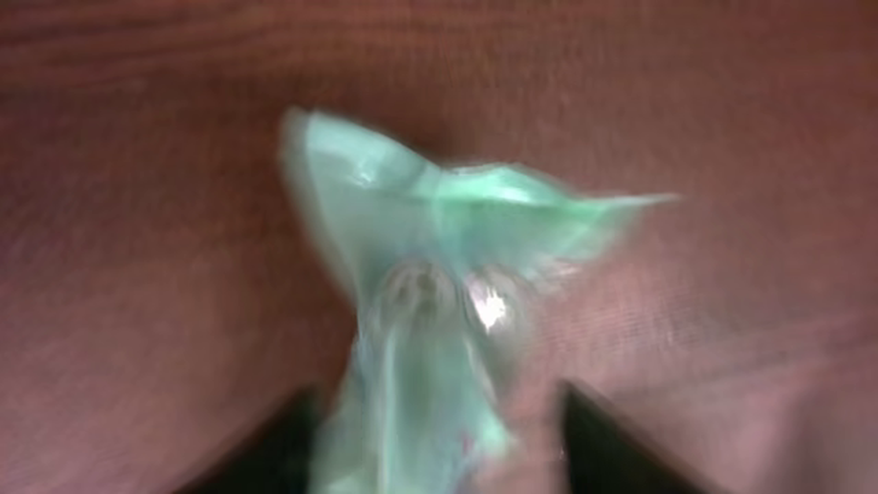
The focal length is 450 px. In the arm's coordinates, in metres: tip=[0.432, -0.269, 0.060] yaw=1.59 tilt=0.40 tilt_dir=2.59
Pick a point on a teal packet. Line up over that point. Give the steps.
Teal packet: pixel (446, 242)
Where the gripper would land: (398, 323)
Gap right in the picture ≈ 0.017 m
Gap up in the picture ≈ 0.028 m
Picture right, in the arm's axes = (cos(yaw), sin(yaw)) = (cos(1.59), sin(1.59)) = (-0.019, 1.000)
Picture up, in the arm's axes = (-sin(yaw), cos(yaw)) = (-1.000, -0.019)
Move = gap right × picture right + gap up × picture up = 0.017 × (-0.019, 1.000) + 0.028 × (-1.000, -0.019) = (-0.028, 0.016) m
Goal = tip + move = (0.432, -0.269) + (-0.028, 0.016) = (0.404, -0.253) m
Distance to move = √((-0.028)² + 0.016²) = 0.032 m
Already lined up (within 0.02 m)? 0.032 ≥ 0.02, so no
